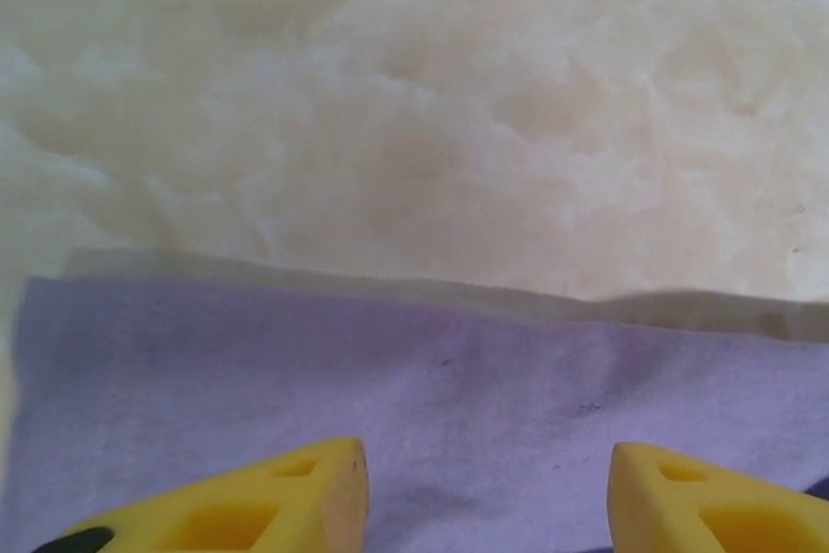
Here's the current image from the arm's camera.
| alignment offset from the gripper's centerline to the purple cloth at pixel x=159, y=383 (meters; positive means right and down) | -0.085, 0.027 |
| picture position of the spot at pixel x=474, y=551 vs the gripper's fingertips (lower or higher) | lower |
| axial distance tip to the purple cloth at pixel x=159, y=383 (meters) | 0.055 |
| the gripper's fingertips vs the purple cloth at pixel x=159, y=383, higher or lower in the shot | lower |
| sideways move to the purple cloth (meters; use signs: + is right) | -0.085 |
